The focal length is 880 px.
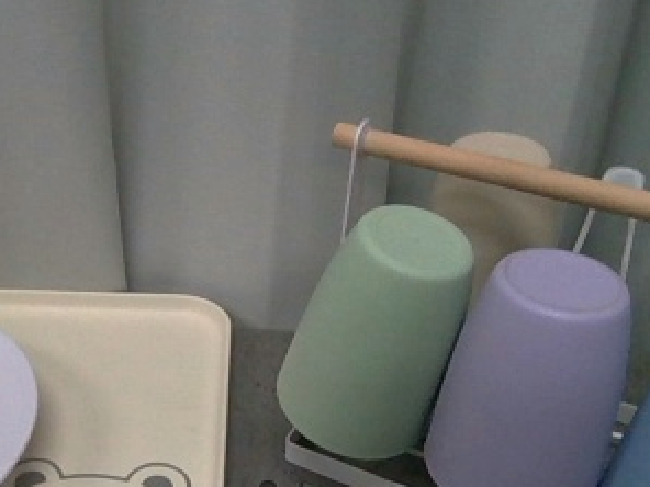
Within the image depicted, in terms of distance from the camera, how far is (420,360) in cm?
39.3

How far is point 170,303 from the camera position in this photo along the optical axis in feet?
1.972

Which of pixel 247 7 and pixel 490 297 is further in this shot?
pixel 247 7

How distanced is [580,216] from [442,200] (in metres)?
0.070

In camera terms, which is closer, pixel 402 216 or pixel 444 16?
pixel 402 216

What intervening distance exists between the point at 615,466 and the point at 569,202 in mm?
125

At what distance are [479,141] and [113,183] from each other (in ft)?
0.748

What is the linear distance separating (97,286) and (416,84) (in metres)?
0.252

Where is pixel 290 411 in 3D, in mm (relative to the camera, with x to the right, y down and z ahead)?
(-17, 83, 429)

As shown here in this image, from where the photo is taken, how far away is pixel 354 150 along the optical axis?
1.489ft

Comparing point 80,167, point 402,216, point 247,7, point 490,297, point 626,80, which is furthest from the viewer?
point 626,80

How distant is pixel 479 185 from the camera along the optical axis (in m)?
0.465

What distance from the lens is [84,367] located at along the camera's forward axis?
1.783 feet

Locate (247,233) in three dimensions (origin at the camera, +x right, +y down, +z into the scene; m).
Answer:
(-0.052, -0.006, 0.574)

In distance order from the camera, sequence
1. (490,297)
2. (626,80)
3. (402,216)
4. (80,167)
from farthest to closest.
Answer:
1. (626,80)
2. (80,167)
3. (402,216)
4. (490,297)

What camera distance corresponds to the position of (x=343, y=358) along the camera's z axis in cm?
39.9

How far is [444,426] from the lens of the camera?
1.300 ft

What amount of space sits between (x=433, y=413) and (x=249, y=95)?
0.222m

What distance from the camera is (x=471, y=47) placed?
1.804 ft

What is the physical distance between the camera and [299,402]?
1.385ft

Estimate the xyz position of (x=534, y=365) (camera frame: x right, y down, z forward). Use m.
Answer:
(0.081, 0.048, 0.357)

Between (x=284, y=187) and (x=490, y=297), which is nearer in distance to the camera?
(x=490, y=297)

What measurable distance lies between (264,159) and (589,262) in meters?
0.226
